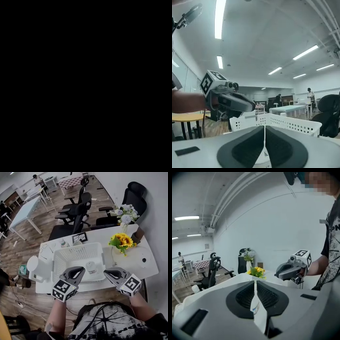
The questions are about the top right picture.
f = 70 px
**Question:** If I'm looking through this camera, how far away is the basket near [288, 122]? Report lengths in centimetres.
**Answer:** 30.7 cm

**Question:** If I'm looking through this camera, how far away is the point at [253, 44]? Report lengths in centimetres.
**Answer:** 342.8 cm

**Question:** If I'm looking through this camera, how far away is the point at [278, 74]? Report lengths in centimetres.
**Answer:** 611.5 cm

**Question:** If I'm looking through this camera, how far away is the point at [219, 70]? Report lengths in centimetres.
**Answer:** 535.5 cm

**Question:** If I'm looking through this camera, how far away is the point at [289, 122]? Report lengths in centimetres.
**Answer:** 30.0 cm

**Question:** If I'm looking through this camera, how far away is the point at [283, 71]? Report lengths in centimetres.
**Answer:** 600.5 cm

